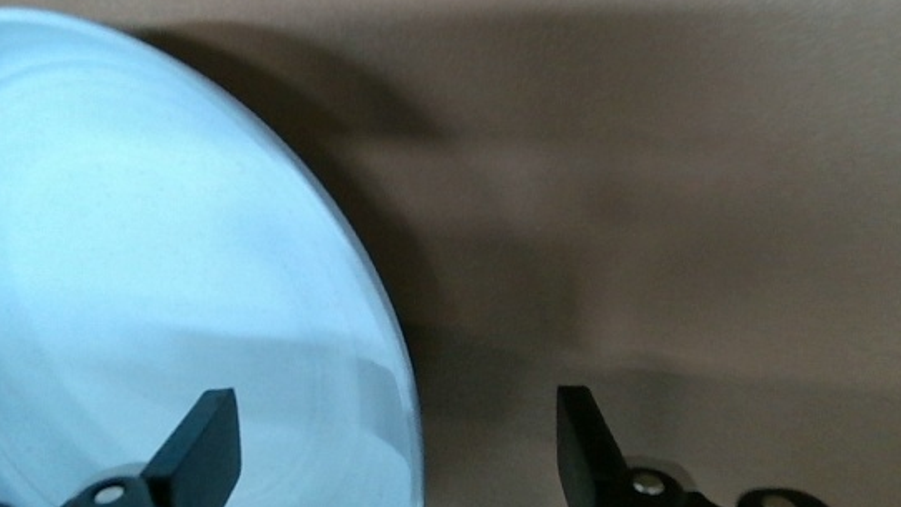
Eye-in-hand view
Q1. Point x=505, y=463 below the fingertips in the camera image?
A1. yes

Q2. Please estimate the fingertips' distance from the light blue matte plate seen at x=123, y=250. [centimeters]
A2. around 9.4 cm

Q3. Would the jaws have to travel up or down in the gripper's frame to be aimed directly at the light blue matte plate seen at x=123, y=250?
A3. up

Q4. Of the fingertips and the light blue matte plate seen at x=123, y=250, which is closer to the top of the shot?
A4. the light blue matte plate seen at x=123, y=250

